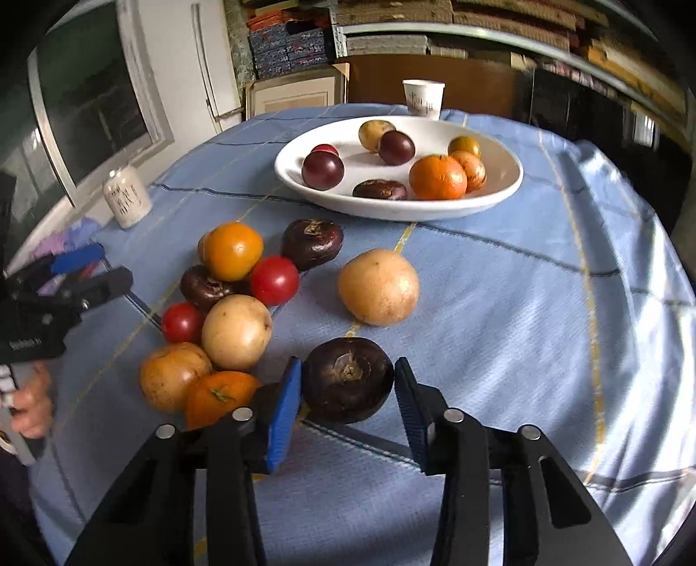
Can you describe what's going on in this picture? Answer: A black gripper is holding a round, dark brown item above a table covered with a blue striped cloth. Assorted round produce in orange, red, tan and dark brown lies on the cloth, and more of it sits in a white dish. Paper cups stand on the table, and there are shelves of stacked materials in the background.
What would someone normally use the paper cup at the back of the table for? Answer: It is normally used for holding drinks.
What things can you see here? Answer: I can see a gripper, assorted round fruits and vegetables, a white dish, paper cups, a blue tablecloth and shelves with stacked materials.
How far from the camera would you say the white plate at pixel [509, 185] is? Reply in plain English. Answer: Maybe 18.4 cm.
